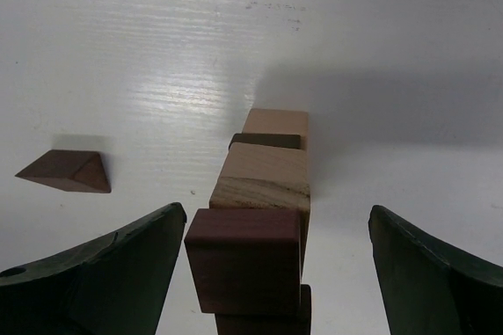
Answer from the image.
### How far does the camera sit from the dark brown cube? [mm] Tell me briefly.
About 91 mm.

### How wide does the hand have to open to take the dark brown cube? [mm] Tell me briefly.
Around 30 mm, I'd say.

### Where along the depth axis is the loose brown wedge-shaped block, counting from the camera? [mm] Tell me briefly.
That's 178 mm.

